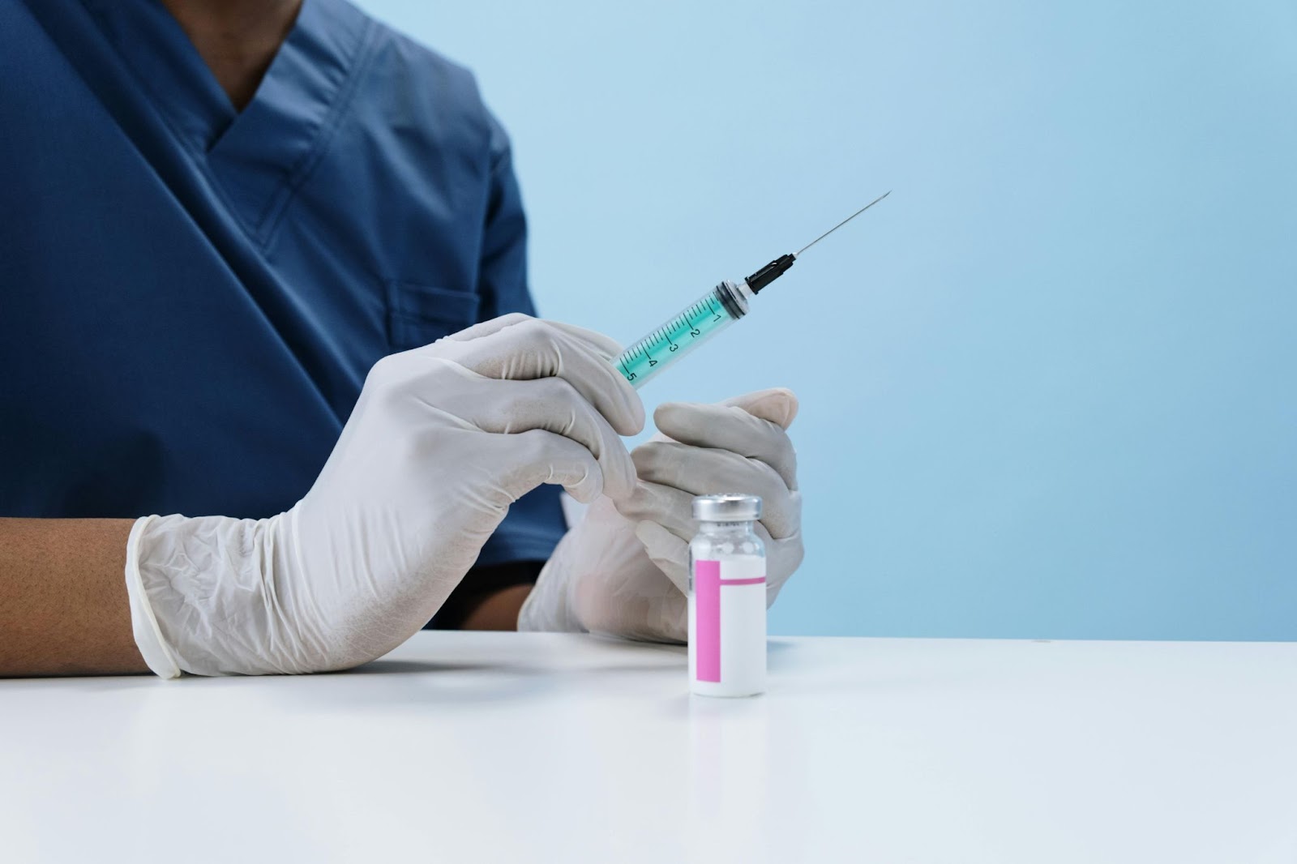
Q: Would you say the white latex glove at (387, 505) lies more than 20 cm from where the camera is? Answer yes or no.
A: yes
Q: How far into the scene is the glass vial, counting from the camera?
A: 45.1 cm
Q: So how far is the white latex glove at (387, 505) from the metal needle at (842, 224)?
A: 17.3 cm
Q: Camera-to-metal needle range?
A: 51.1 cm
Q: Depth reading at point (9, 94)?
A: 58.2 cm
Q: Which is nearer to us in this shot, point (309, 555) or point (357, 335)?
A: point (309, 555)
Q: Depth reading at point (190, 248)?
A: 60.9 cm
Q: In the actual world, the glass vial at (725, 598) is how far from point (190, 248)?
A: 28.3 cm
